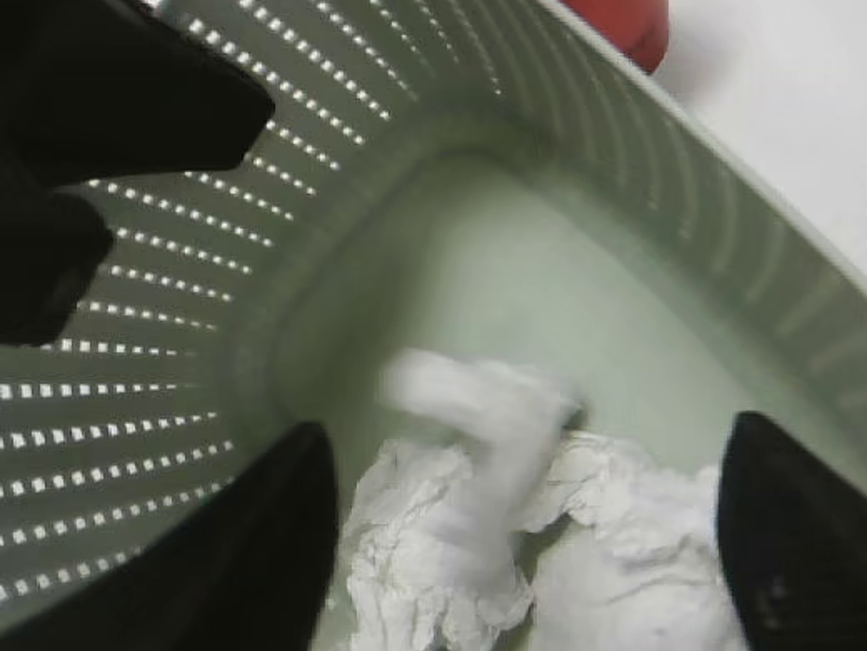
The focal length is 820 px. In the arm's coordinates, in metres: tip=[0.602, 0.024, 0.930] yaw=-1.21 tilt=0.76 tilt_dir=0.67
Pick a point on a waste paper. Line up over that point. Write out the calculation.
Waste paper: at (567, 596)
Spot straight below the gripper: (640, 518)
Offset right in the image ~ -0.023 m
Offset up in the image ~ -0.021 m
Image right, in the arm's axes = (cos(yaw), sin(yaw)) = (cos(-1.21), sin(-1.21)) = (0.353, -0.936)
Image up, in the arm's axes = (-sin(yaw), cos(yaw)) = (0.936, 0.353)
Move = offset right * image right + offset up * image up = -0.023 * (0.353, -0.936) + (-0.021) * (0.936, 0.353) = (-0.028, 0.014) m
Goal = tip + move = (0.602, 0.024) + (-0.028, 0.014) = (0.574, 0.038) m
Length of the move = sqrt((-0.028)**2 + 0.014**2) = 0.031 m
Lined up before moving (within 0.02 m)? 0.031 >= 0.02, so no
